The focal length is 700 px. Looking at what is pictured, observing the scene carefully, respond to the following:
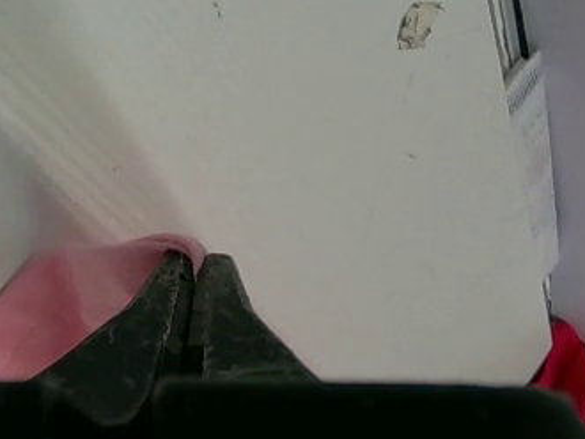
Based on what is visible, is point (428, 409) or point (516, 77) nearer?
point (428, 409)

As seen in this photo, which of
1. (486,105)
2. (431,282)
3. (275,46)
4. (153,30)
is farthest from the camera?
(431,282)

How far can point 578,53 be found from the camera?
441mm

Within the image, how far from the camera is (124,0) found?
0.592 feet

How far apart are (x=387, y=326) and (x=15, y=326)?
0.26 meters

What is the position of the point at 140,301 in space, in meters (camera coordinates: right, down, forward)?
(-0.024, 0.013, 0.111)

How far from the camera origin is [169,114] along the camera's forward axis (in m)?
0.21

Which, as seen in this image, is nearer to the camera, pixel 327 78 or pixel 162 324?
pixel 162 324

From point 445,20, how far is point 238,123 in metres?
0.14

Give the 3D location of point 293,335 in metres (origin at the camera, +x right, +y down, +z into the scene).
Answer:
(0.000, 0.054, 0.328)

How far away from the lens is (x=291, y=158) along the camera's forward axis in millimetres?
270

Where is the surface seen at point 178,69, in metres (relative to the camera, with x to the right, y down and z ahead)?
(-0.034, -0.045, 0.206)

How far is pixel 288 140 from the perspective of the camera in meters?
0.26

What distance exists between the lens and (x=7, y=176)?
0.17 metres

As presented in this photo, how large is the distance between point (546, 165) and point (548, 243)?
12.7 centimetres

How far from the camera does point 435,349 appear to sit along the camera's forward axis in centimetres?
49.6

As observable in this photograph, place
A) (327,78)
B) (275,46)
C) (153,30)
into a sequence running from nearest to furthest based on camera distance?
(153,30)
(275,46)
(327,78)

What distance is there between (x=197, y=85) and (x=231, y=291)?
112 millimetres

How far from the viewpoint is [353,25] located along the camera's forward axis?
266 mm

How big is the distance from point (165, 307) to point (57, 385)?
0.03 m

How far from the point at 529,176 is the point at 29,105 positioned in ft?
1.47

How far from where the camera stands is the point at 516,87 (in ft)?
1.51

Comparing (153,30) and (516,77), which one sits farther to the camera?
(516,77)
